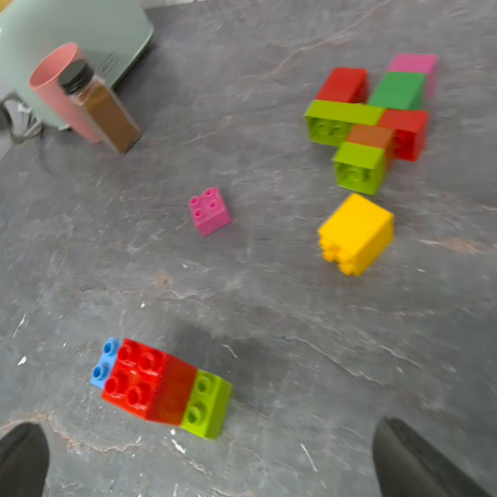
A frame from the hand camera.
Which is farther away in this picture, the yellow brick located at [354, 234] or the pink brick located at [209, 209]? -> I think the pink brick.
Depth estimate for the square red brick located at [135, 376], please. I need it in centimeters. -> Roughly 18.2 centimeters.
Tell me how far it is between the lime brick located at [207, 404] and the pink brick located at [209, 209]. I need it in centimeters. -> They're about 16.8 centimeters apart.
